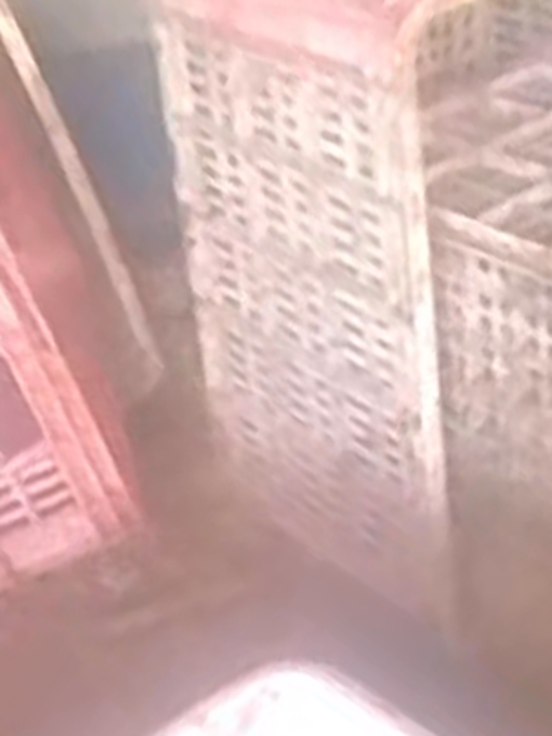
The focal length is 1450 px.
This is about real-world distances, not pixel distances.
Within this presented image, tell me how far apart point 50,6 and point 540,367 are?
69.1cm

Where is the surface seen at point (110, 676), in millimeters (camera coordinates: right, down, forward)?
(-132, 249, 1214)

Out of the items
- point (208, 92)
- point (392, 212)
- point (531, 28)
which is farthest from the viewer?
point (531, 28)

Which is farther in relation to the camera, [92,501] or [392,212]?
[92,501]

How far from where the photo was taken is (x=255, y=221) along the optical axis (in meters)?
1.122

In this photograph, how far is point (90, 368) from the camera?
167.3 centimetres

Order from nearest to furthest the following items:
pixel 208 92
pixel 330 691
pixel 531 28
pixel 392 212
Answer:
pixel 330 691 → pixel 392 212 → pixel 208 92 → pixel 531 28

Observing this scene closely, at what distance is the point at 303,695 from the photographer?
0.755 m

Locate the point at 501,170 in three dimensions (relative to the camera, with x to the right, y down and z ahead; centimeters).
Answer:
(16.5, -14.5, 105.2)

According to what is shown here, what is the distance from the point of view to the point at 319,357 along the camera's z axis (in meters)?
1.124

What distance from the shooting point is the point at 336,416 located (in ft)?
3.719

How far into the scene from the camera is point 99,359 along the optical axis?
1.651 m

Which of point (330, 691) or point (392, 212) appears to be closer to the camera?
point (330, 691)

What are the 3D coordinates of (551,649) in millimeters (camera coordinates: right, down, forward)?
(203, 207, 1069)

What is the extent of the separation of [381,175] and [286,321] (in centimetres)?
21.9

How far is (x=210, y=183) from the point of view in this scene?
3.766 feet

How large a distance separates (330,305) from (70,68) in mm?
493

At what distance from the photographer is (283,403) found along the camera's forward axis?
1.202 m

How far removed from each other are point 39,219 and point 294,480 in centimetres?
57.0

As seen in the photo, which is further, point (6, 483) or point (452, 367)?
point (6, 483)

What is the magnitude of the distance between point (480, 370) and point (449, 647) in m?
0.273

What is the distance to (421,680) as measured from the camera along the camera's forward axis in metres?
1.212

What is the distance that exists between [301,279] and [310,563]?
0.944 ft
